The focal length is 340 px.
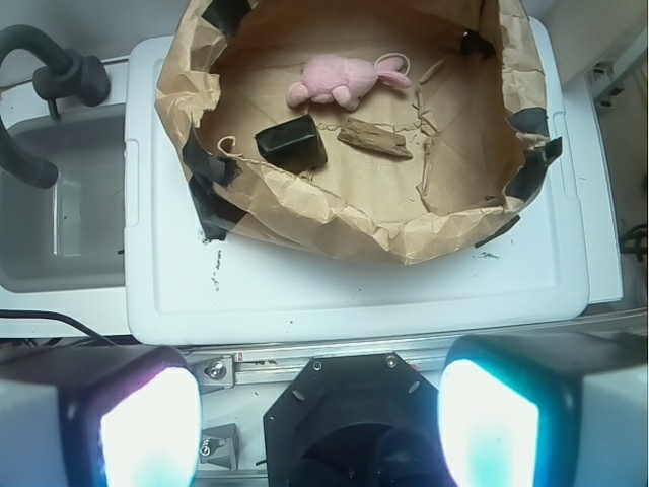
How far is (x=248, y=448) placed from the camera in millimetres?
284

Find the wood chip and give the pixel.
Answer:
[375, 138]

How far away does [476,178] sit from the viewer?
292mm

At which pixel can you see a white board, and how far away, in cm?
(355, 289), 29.2 cm

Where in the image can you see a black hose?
[32,169]

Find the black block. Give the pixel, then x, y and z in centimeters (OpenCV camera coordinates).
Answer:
[291, 140], at (-1.3, -8.3, 25.5)

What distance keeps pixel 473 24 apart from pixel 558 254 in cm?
20.8

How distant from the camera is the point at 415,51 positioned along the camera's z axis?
30.2 cm

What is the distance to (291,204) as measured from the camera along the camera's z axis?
18.7cm

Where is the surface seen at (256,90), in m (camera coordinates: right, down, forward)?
(-0.049, -0.149, 0.311)

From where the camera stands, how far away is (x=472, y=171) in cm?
29.3

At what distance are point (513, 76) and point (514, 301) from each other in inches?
7.35

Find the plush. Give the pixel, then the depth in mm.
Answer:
(344, 77), 271 mm

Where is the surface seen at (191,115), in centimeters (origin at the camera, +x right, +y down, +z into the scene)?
(-7.0, -8.0, 19.7)

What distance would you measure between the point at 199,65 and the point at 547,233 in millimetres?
315

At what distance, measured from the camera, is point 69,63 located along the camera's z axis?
0.969 ft

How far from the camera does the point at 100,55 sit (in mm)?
338

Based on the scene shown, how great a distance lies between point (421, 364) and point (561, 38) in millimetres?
338

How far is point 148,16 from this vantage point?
0.303m
